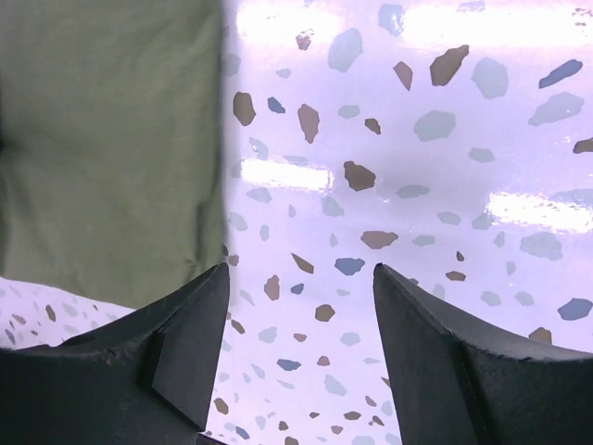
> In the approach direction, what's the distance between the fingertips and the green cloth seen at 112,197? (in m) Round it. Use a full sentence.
Along where the gripper points, the separation between its tips and the green cloth seen at 112,197 is 0.11 meters.
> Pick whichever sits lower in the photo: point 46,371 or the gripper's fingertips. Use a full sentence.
Point 46,371 is lower in the photo.
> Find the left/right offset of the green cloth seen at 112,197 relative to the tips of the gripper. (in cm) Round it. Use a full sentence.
The lateral offset of the green cloth seen at 112,197 from the gripper fingertips is 14 centimeters left.
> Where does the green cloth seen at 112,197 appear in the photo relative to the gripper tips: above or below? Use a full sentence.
The green cloth seen at 112,197 appears above the gripper tips in the photo.
